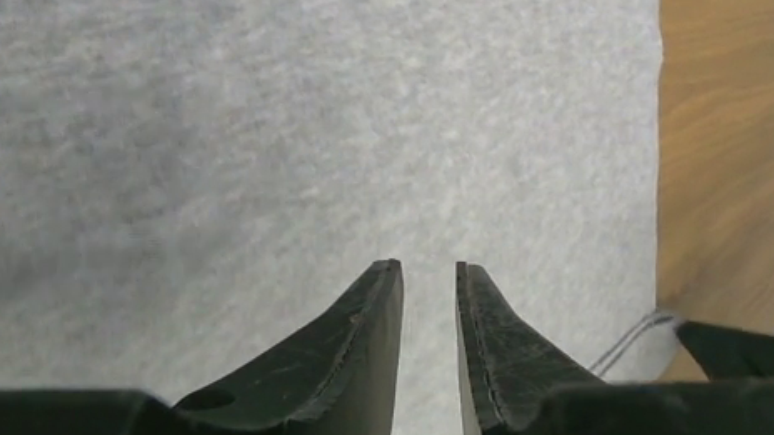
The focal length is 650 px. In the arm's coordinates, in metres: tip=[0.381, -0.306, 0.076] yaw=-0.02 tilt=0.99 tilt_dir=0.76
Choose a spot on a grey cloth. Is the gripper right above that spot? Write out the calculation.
Grey cloth: pixel (257, 44)
Spot straight below the gripper: (280, 223)
Error right in the picture ≈ -0.004 m
Error up in the picture ≈ 0.051 m
Picture right, in the arm's axes = (cos(yaw), sin(yaw)) = (cos(-0.02), sin(-0.02)) = (1.000, -0.020)
Picture up, in the arm's axes = (-sin(yaw), cos(yaw)) = (0.020, 1.000)
Move = error right × picture right + error up × picture up = -0.004 × (1.000, -0.020) + 0.051 × (0.020, 1.000) = (-0.003, 0.051) m
New position = tip + move = (0.381, -0.306) + (-0.003, 0.051) = (0.378, -0.255) m
Distance to move = √((-0.003)² + 0.051²) = 0.051 m
Lined up (within 0.02 m)? 0.051 ≥ 0.02, so no
